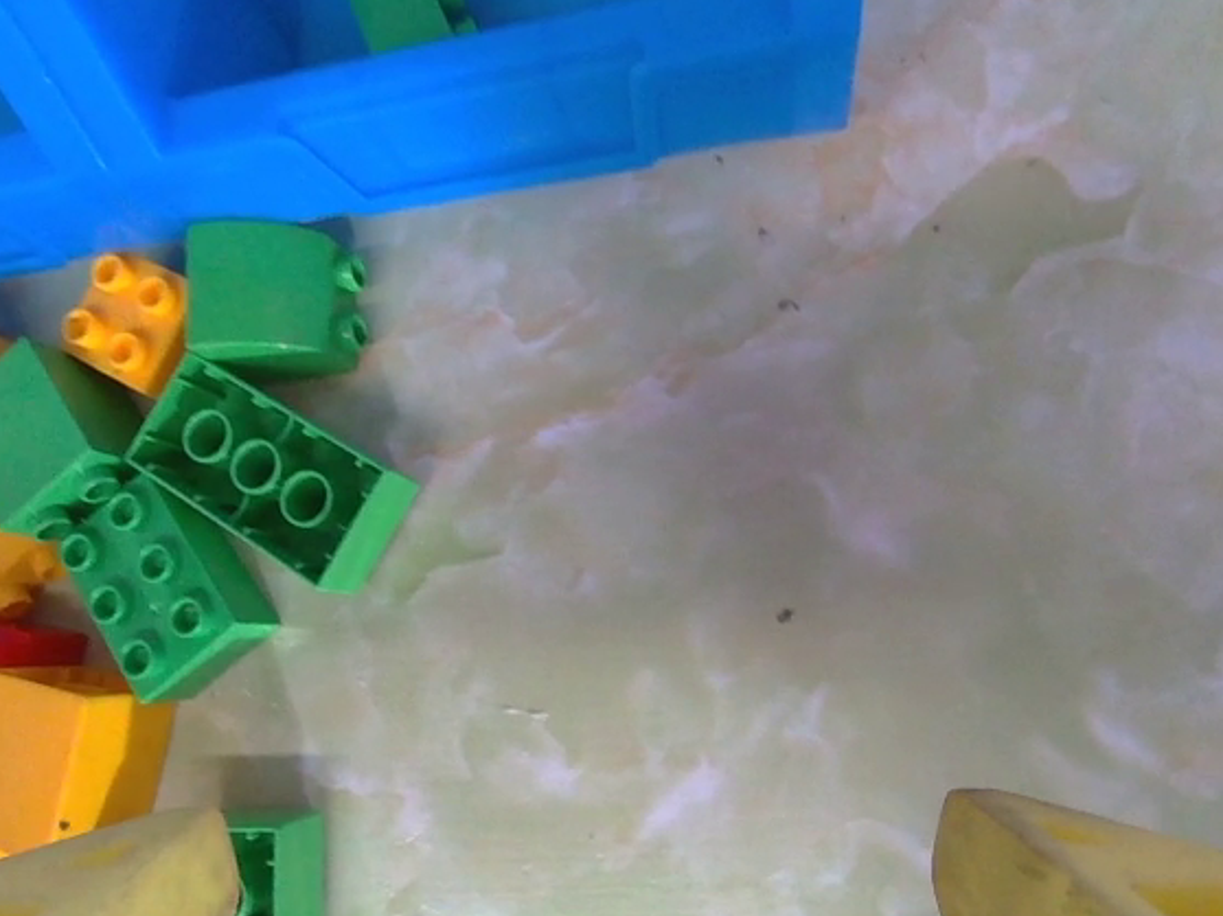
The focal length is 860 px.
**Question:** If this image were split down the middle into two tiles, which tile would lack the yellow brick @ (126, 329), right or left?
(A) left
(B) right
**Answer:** (B)

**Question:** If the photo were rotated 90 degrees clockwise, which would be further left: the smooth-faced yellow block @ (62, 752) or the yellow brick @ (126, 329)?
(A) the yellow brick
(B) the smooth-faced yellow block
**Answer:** (B)

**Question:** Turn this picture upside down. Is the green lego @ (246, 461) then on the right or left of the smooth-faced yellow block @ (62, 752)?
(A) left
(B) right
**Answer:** (A)

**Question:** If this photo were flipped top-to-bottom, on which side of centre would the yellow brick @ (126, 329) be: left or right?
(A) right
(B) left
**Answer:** (B)

